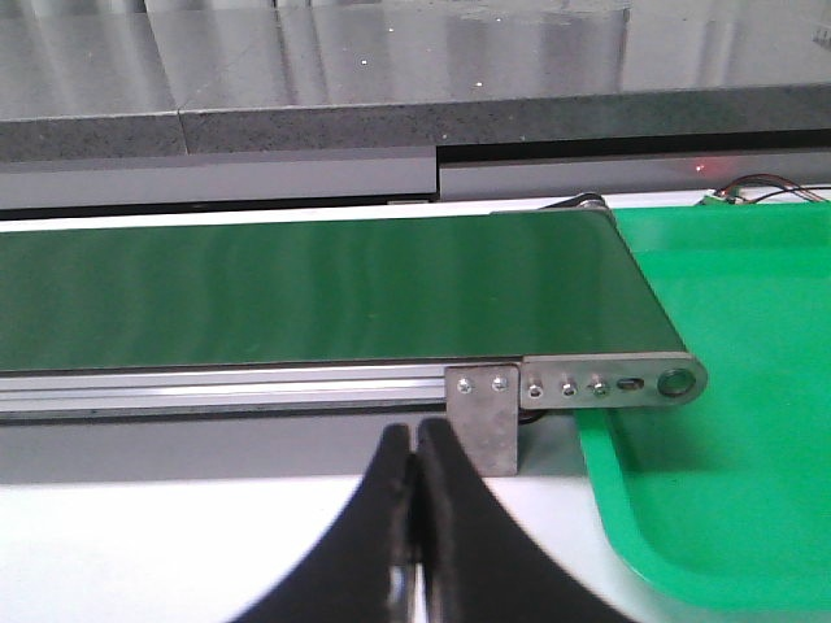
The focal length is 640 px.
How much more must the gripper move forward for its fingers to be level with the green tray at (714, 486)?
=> Measured along the approach axis, the fingertips are short of the green tray at (714, 486) by 15.5 cm.
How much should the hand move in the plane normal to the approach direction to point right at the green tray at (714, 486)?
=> Centering the claw on the green tray at (714, 486) means moving it 13.8 cm right and 11.9 cm down.
